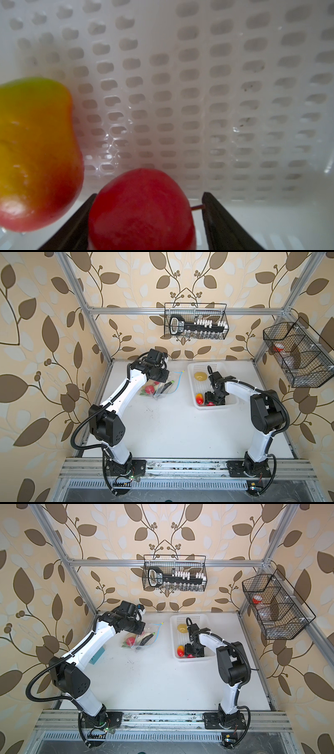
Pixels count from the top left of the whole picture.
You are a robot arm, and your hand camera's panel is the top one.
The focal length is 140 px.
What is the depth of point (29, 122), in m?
0.063
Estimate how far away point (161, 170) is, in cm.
10.5
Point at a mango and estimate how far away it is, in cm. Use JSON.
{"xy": [19, 154], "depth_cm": 6.1}
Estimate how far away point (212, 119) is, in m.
0.087
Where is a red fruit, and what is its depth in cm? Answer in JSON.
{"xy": [141, 212], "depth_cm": 6.4}
